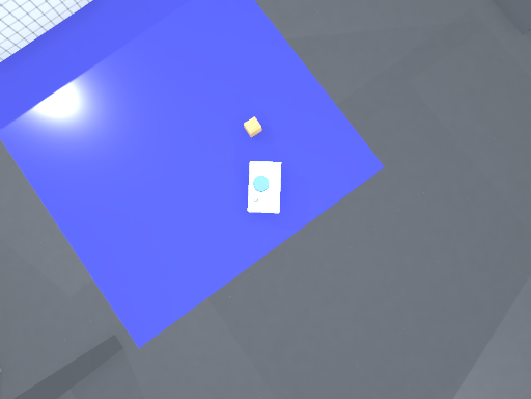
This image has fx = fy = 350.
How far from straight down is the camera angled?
6 degrees

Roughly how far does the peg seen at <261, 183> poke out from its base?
2.0 cm

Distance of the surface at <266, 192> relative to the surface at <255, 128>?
21.6 cm

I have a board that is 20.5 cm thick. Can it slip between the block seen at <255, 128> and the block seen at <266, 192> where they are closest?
No

